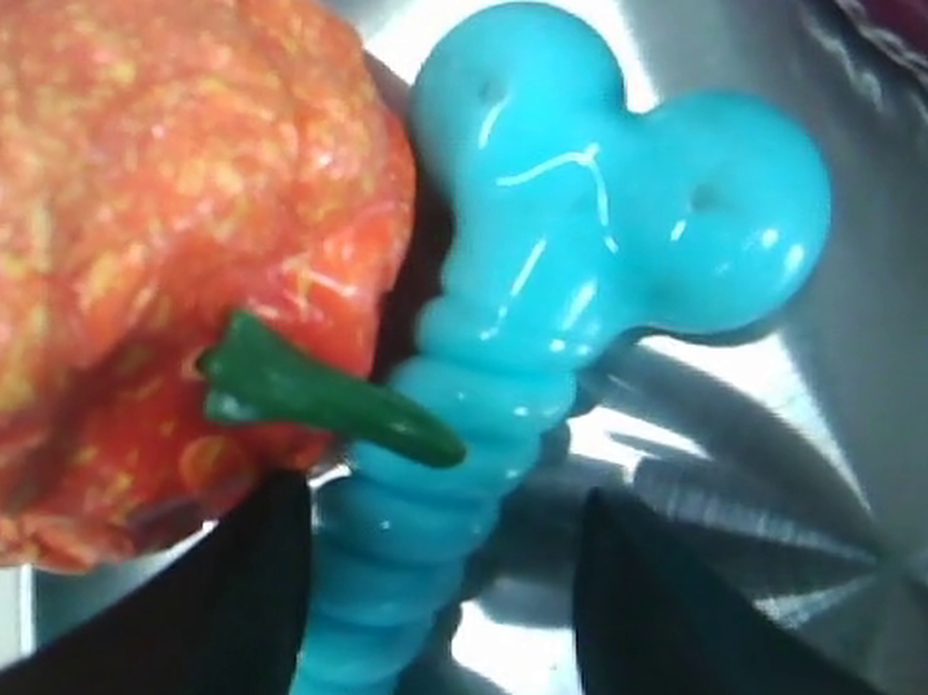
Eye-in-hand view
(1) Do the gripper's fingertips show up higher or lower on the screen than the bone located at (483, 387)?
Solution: lower
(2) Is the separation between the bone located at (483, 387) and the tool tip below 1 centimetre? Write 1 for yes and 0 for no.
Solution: 0
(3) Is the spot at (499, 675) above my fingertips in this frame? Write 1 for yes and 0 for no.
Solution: 0
